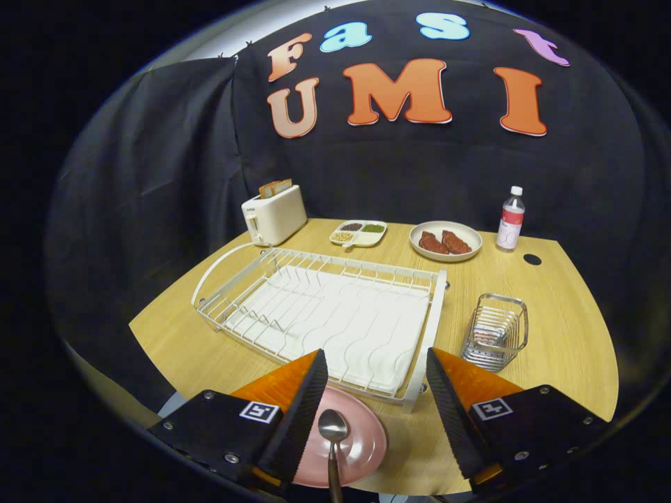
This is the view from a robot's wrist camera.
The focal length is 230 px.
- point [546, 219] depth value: 0.48m
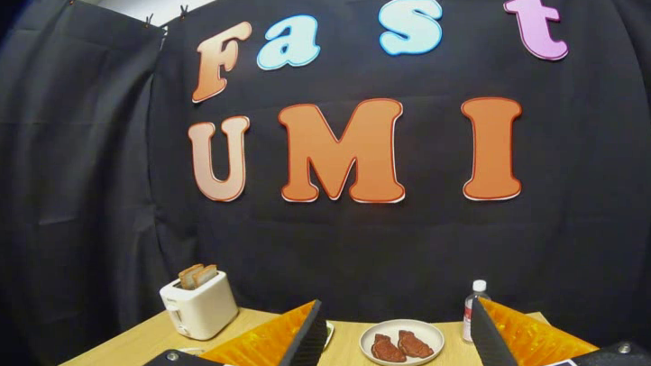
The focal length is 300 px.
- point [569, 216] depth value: 0.54m
